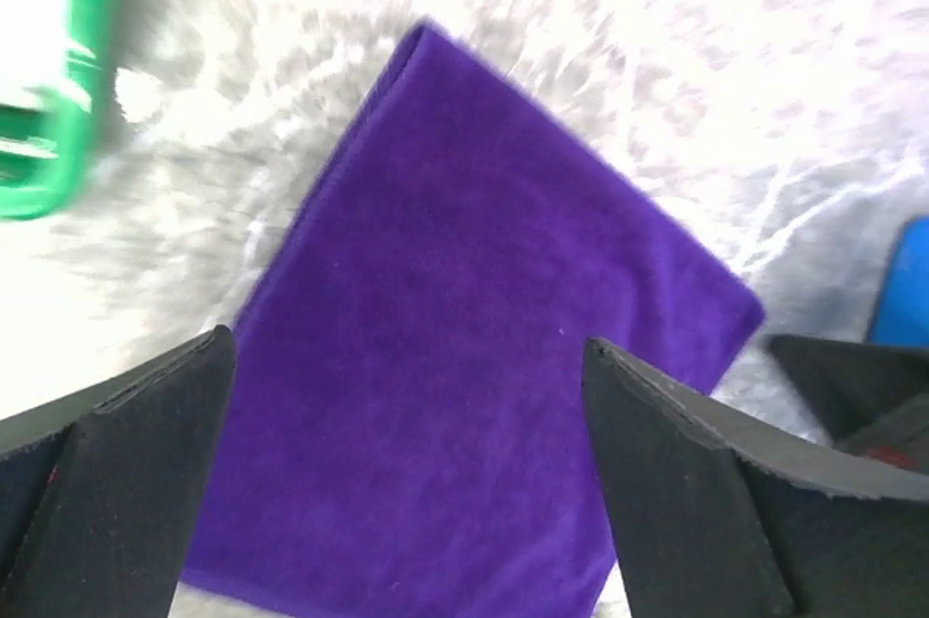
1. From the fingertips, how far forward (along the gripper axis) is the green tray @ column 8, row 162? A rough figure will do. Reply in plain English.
The green tray is 3 in ahead.
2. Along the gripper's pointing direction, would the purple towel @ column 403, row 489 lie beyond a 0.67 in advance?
yes
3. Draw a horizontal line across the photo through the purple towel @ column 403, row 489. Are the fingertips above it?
Yes.
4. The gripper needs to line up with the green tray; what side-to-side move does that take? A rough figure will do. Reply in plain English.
5 in to the left to line up with the green tray.
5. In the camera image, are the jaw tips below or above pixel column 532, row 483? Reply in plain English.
In the camera image, the jaw tips are above pixel column 532, row 483.
